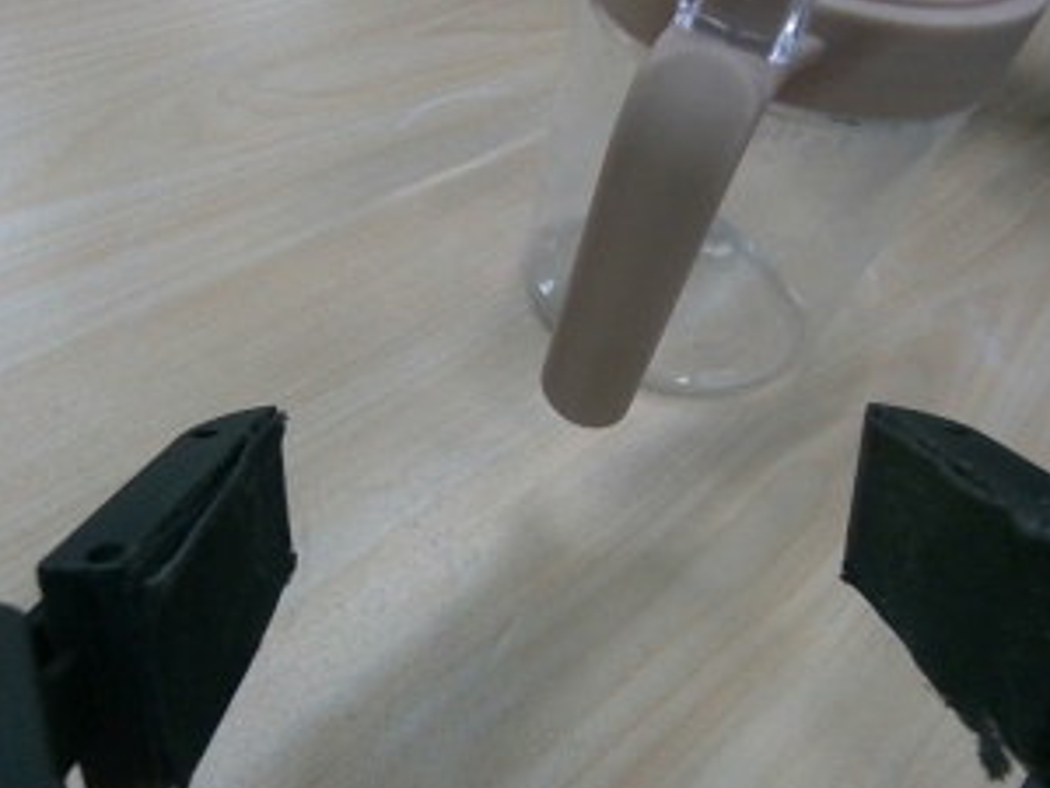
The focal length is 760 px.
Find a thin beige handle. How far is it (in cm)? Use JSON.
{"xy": [705, 85], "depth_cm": 10.1}
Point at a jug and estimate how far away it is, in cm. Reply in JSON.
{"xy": [687, 236], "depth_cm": 11.2}
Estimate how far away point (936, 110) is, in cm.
12.2
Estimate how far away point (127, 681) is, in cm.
6.3
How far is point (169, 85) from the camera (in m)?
0.232
